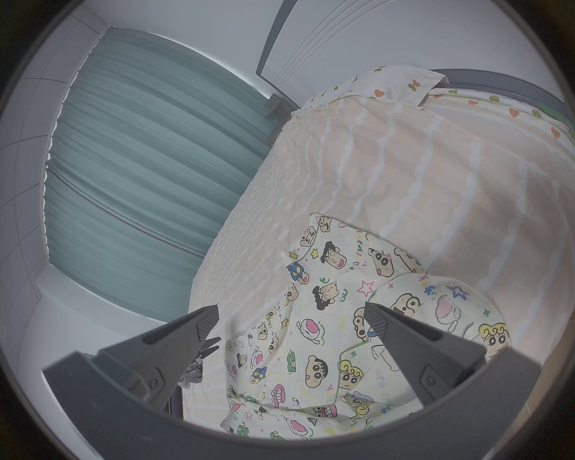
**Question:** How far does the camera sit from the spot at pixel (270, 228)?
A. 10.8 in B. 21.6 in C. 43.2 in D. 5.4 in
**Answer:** B. 21.6 in

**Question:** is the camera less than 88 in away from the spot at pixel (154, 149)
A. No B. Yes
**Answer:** B. Yes

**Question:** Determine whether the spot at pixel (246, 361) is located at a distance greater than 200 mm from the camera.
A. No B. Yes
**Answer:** B. Yes

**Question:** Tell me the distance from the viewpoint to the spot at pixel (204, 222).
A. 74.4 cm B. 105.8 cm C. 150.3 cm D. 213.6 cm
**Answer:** C. 150.3 cm

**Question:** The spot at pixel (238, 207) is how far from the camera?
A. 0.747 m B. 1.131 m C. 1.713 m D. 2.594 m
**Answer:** B. 1.131 m

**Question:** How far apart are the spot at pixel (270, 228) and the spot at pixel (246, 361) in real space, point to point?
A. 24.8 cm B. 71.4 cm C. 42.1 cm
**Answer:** C. 42.1 cm

